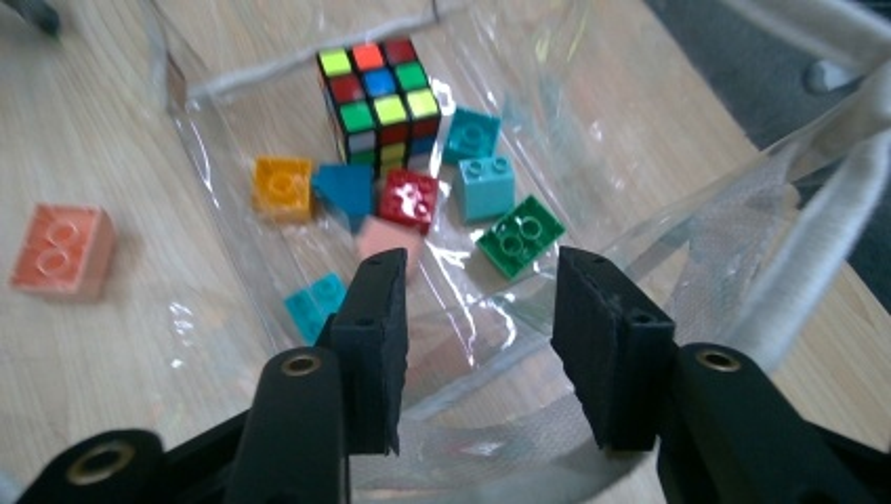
**How wide must the gripper open to fit around the green brick at x=520, y=236? Reply in plain English.**
30 millimetres or so.

**how far the colour-tiled puzzle cube at x=381, y=99 from the orange-pink brick at x=66, y=250
Reply in plain English.**
That's roughly 179 millimetres.

